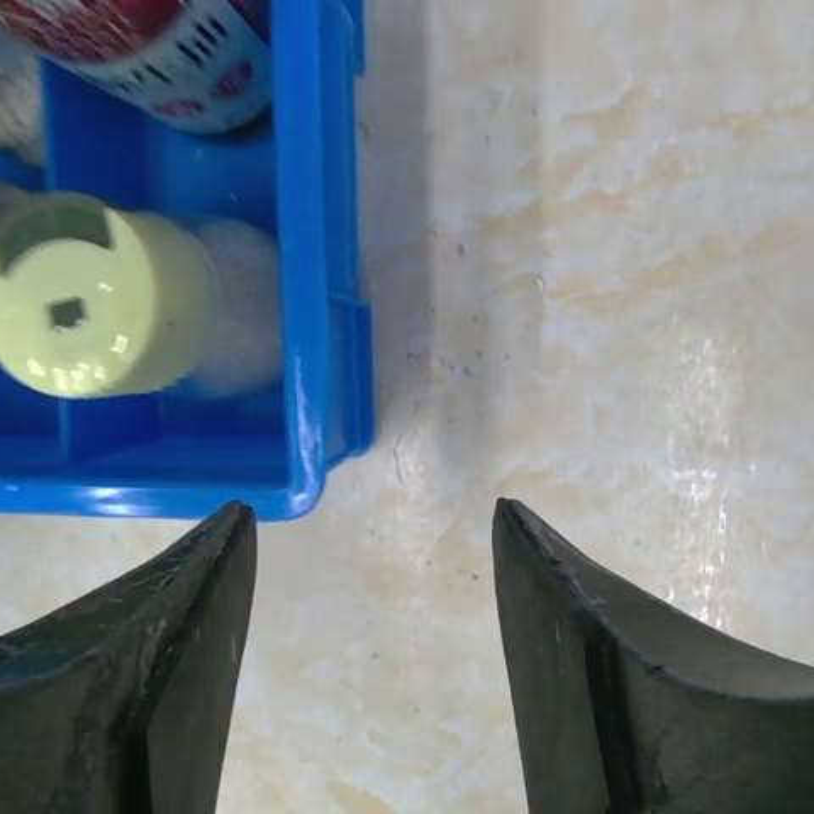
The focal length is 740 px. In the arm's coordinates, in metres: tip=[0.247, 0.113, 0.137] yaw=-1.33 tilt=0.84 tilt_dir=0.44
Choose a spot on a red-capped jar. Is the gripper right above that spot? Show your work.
Red-capped jar: at (175, 55)
Spot straight below the gripper: (450, 451)
Offset right in the picture ~ -0.059 m
Offset up in the picture ~ 0.108 m
Picture right, in the arm's axes = (cos(yaw), sin(yaw)) = (cos(-1.33), sin(-1.33)) = (0.238, -0.971)
Picture up, in the arm's axes = (-sin(yaw), cos(yaw)) = (0.971, 0.238)
Move = offset right * picture right + offset up * picture up = -0.059 * (0.238, -0.971) + 0.108 * (0.971, 0.238) = (0.091, 0.083) m
Target = tip + move = (0.247, 0.113) + (0.091, 0.083) = (0.338, 0.196) m
Length of the move = sqrt(0.091**2 + 0.083**2) = 0.123 m
Lined up (within 0.02 m)? 0.123 >= 0.02, so no
